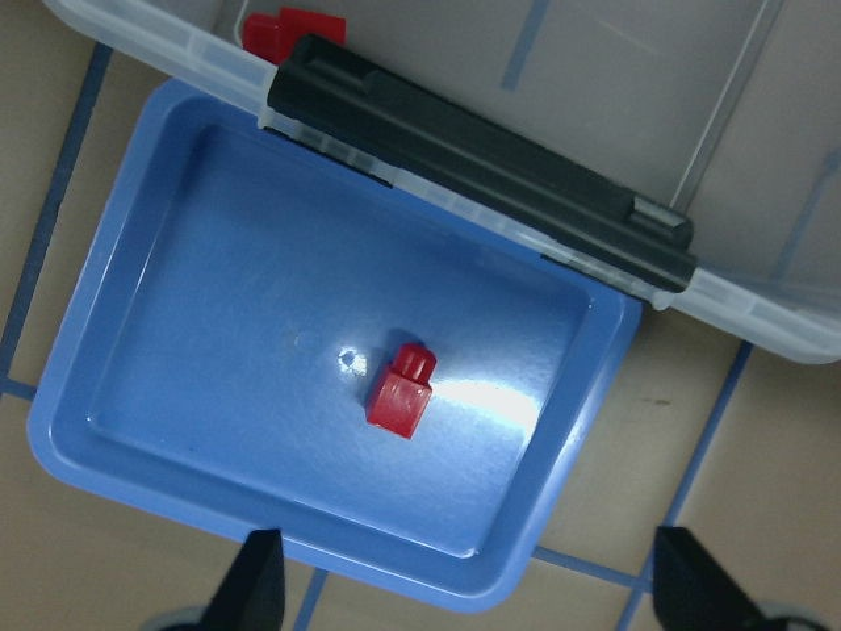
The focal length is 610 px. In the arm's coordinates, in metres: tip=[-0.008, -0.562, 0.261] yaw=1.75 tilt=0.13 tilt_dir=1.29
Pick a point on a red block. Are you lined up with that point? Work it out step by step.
Red block: pixel (402, 391)
Spot straight below the gripper: (400, 344)
Error right in the picture ≈ -0.001 m
Error up in the picture ≈ -0.026 m
Picture right, in the arm's axes = (cos(yaw), sin(yaw)) = (cos(1.75), sin(1.75)) = (-0.178, 0.984)
Picture up, in the arm's axes = (-sin(yaw), cos(yaw)) = (-0.984, -0.178)
Move = error right · picture right + error up · picture up = -0.001 · (-0.178, 0.984) + (-0.026) · (-0.984, -0.178) = (0.026, 0.004) m
Goal = tip + move = (-0.008, -0.562) + (0.026, 0.004) = (0.018, -0.558) m
Length of the move = √(0.026² + 0.004²) = 0.026 m
Lined up (within 0.02 m)? 0.026 ≥ 0.02, so no
